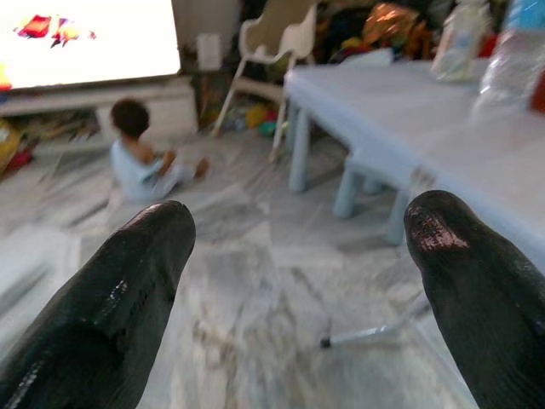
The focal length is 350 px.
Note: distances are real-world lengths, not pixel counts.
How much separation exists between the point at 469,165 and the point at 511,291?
0.293 metres

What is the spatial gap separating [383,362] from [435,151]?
2.616ft

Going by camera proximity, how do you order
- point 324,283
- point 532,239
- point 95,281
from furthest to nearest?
point 324,283
point 532,239
point 95,281

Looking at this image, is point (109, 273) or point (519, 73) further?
point (519, 73)

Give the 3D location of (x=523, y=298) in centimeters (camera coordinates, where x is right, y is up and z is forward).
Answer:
(4.4, -1.7, 6.1)

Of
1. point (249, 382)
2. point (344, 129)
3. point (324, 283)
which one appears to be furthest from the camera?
point (324, 283)

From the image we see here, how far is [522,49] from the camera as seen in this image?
1.522 ft

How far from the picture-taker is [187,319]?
1.056 meters

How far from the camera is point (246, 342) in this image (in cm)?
99.6

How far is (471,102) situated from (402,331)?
2.556 ft

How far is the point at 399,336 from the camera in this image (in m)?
1.017

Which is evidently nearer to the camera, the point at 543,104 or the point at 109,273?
the point at 109,273

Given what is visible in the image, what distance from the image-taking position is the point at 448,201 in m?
0.090

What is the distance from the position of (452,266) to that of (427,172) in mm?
261

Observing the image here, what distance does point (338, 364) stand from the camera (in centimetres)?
94.1

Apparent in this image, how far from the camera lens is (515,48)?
468 millimetres

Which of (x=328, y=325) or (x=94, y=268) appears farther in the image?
(x=328, y=325)

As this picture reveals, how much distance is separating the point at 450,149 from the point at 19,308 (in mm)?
1290

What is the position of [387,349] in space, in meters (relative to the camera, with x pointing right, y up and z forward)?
(0.328, -0.427, 0.979)

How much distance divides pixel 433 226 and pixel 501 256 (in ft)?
0.065

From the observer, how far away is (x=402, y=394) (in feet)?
2.872

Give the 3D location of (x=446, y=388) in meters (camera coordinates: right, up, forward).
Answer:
(0.453, -0.491, 0.891)

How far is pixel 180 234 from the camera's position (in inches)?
3.68
